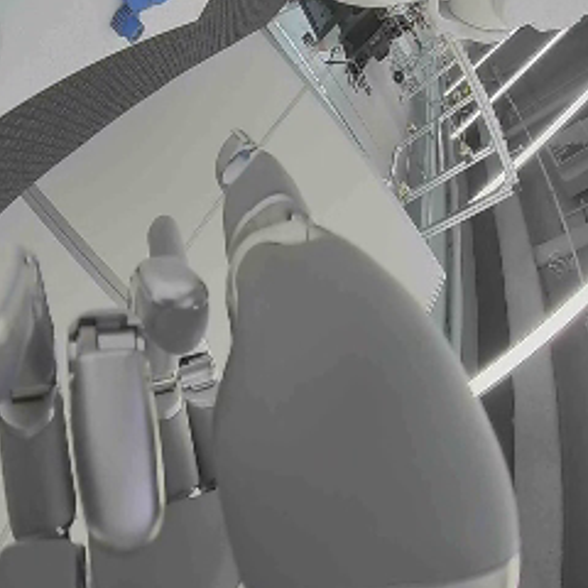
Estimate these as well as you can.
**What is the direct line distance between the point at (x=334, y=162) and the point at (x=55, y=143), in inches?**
46.2 inches

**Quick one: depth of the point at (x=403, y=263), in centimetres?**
149.1 centimetres

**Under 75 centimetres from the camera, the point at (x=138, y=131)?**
no

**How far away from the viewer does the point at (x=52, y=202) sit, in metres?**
0.751 metres

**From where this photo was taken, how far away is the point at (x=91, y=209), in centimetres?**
83.1 centimetres

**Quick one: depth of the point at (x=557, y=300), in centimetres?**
248.3 centimetres

